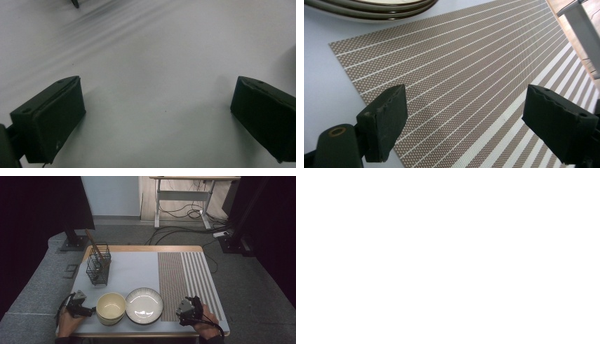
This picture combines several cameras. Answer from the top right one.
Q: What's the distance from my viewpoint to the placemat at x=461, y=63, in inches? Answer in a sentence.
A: It's 7.5 inches away.
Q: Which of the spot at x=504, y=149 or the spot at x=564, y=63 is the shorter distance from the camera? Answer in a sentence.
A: I'd say the spot at x=504, y=149.
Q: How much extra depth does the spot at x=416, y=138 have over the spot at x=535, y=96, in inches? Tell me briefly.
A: Close to 2.2 inches.
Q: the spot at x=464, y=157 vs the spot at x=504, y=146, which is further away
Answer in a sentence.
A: The spot at x=504, y=146 lies farther out.
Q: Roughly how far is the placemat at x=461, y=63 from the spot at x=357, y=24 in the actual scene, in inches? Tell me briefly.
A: roughly 4.5 inches
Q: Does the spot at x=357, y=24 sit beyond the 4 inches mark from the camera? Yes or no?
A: Yes
